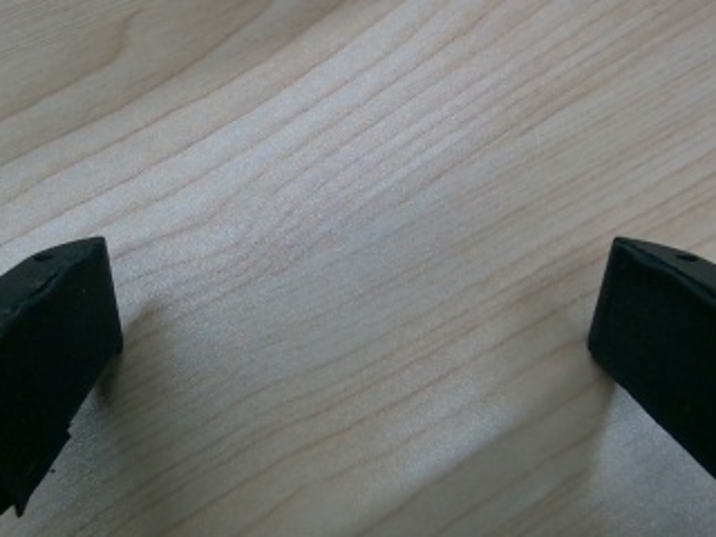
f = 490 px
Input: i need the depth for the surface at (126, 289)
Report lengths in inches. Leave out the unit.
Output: 3.8
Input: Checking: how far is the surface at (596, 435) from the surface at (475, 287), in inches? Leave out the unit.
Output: 1.4
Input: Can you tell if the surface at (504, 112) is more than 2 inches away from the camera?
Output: Yes
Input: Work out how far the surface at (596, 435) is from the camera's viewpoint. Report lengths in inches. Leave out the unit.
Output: 3.7
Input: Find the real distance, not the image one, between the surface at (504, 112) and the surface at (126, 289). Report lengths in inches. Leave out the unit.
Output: 3.8
